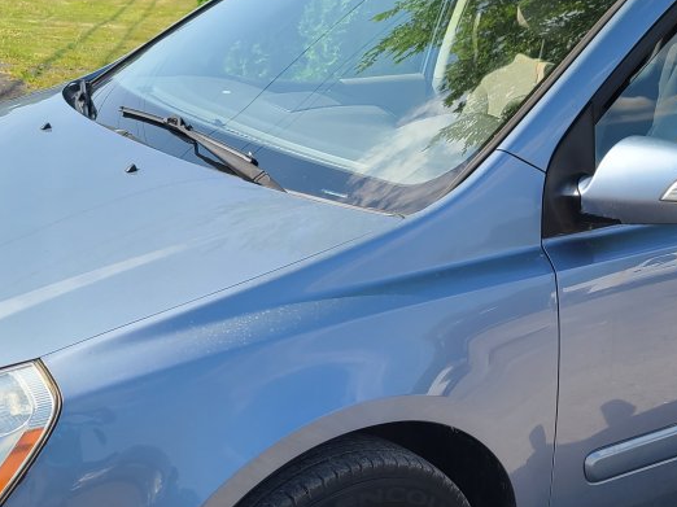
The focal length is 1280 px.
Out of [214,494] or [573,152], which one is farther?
[573,152]

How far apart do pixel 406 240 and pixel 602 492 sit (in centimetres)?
87

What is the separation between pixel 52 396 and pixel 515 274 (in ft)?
3.33

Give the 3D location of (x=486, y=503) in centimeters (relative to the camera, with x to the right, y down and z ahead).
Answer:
(35, 58, 294)

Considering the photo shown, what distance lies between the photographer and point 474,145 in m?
2.91

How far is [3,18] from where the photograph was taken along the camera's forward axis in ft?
62.4

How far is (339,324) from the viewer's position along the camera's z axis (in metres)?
2.54

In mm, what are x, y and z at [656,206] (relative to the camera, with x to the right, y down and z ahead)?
(685, -102, 2709)

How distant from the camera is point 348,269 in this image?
261 centimetres

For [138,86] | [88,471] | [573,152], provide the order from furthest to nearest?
[138,86] > [573,152] > [88,471]

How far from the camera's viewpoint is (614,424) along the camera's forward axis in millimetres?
2989

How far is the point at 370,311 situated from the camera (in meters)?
2.59

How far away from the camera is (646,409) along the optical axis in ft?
9.97

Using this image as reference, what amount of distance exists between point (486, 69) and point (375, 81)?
0.98 feet

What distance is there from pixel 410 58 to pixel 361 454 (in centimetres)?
120

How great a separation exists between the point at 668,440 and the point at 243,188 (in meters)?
1.22

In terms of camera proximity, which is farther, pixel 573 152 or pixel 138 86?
pixel 138 86

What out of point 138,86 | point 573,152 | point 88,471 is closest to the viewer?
point 88,471

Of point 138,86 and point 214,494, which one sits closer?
point 214,494

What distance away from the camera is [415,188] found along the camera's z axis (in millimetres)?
2855

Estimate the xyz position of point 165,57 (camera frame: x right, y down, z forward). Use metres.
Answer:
(-0.50, -0.57, 3.87)

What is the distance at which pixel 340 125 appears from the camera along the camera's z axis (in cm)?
318

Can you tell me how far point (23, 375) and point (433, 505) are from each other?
88 centimetres
